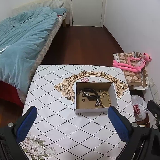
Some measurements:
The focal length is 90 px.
**Question:** Distance between the table at (57, 126) and the spot at pixel (121, 23) please
**Answer:** Around 67 inches.

**Question:** how far away is the table at (57, 126) from the camera in this shot
**Answer:** Around 13 inches.

**Question:** Tell me: the spot at pixel (79, 48) or the spot at pixel (80, 84), which is nearer the camera?
**Answer:** The spot at pixel (80, 84).

**Question:** Please tell me the depth of the spot at pixel (54, 97) as seen from the camera.
**Answer:** Around 16 inches.

**Question:** I'd like the distance from the camera to the spot at pixel (57, 30).
**Answer:** Around 39 inches.

**Question:** What distance is the spot at pixel (111, 47) from the camera at?
**Answer:** Around 58 inches.

**Question:** The spot at pixel (100, 52) to the spot at pixel (57, 30), how far?
**Answer:** Around 30 inches.

**Question:** How far back from the lens is the spot at pixel (121, 23)?
**Answer:** Around 46 inches.

